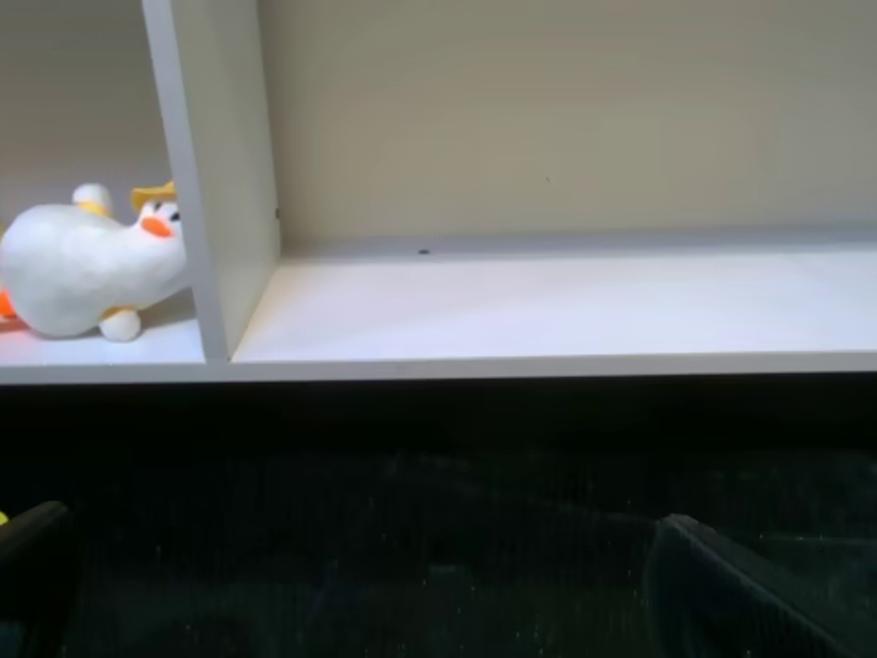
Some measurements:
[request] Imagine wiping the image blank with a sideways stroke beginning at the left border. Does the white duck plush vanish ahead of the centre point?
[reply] Yes.
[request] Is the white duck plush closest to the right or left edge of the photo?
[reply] Left.
